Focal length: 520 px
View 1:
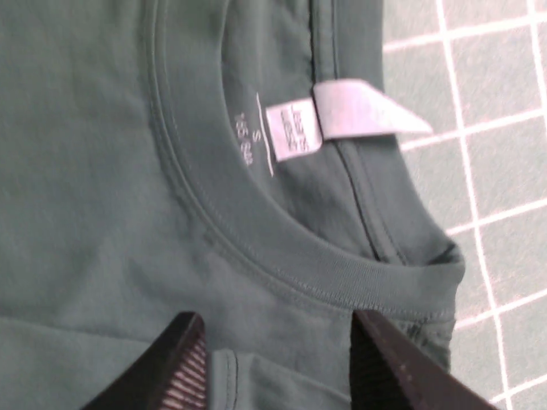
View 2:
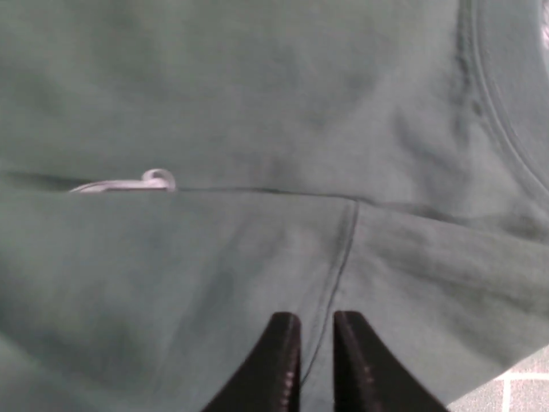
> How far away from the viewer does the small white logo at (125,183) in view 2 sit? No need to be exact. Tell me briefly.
18 cm or so.
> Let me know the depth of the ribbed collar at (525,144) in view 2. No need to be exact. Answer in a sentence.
The depth is 19 cm.
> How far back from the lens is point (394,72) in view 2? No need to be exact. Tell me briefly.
Estimated at 19 cm.
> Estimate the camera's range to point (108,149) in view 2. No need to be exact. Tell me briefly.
About 18 cm from the camera.
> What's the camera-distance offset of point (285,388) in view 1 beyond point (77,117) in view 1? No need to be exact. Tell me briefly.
Around 3 cm, I think.
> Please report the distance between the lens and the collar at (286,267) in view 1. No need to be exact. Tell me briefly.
About 20 cm from the camera.
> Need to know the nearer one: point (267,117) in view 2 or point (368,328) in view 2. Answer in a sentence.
It's point (368,328) in view 2.
